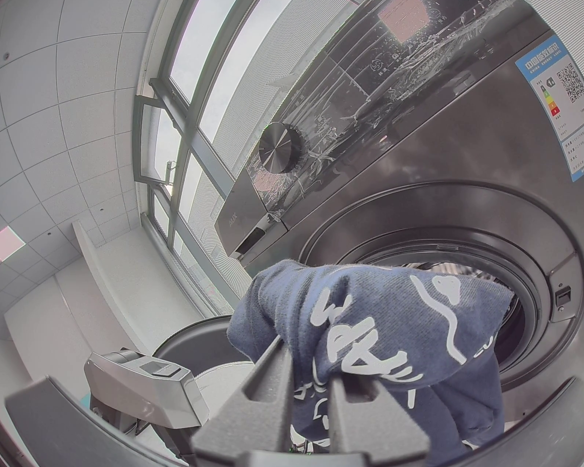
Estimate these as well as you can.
<question>How far does the camera sit from the spot at pixel column 445, row 194 (meters)?</question>
<answer>0.138 m.</answer>
<question>Depth estimate for the spot at pixel column 384, row 236, please. (in meters)</question>
<answer>0.203 m.</answer>
<question>Given the spot at pixel column 219, row 180 and the spot at pixel column 373, row 83, return the one farther from the camera.</question>
<answer>The spot at pixel column 219, row 180.</answer>
<question>Which of the spot at pixel column 180, row 117 and the spot at pixel column 429, row 81 is at the front, depth-wise?</question>
<answer>The spot at pixel column 429, row 81.</answer>
<question>How far does the spot at pixel column 445, row 194 sit from the spot at pixel column 180, row 117 (meters)?</question>
<answer>2.101 m.</answer>
<question>What's the z-distance of the spot at pixel column 345, row 59 from the camera (meters)?</question>
<answer>0.129 m.</answer>
